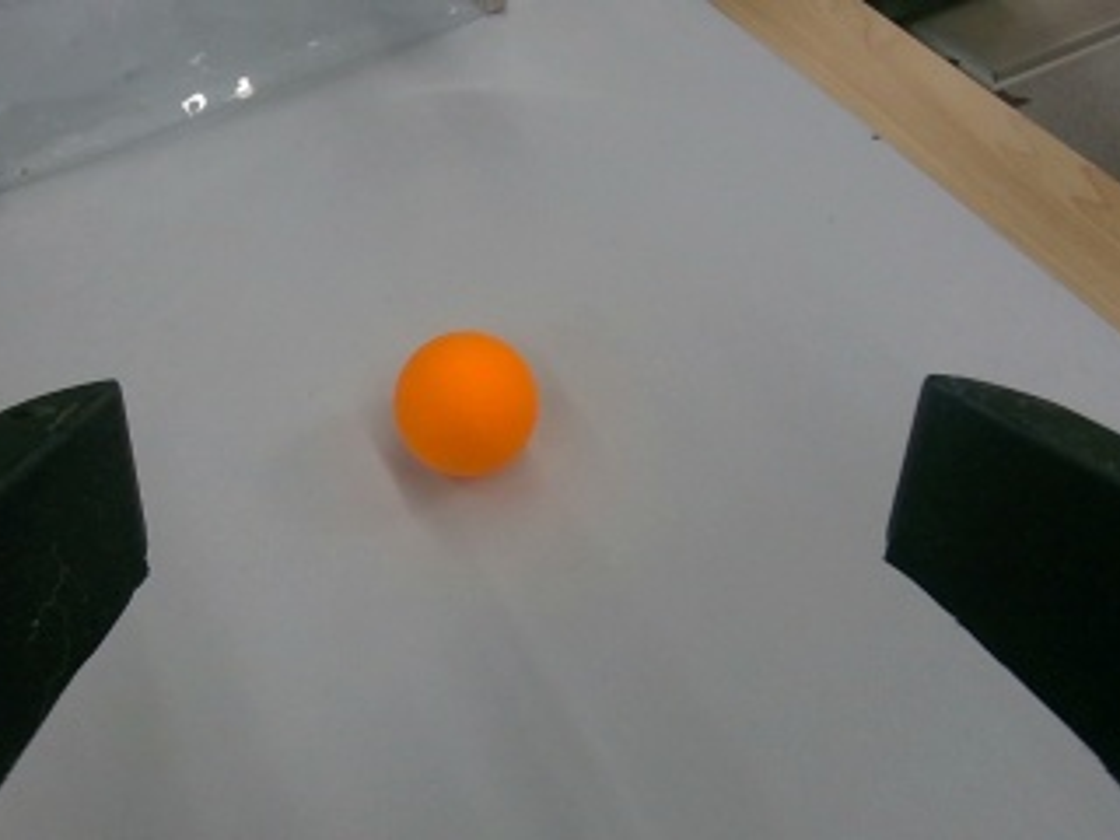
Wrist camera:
Width of the ball located at (470, 404) please. 3.8 cm
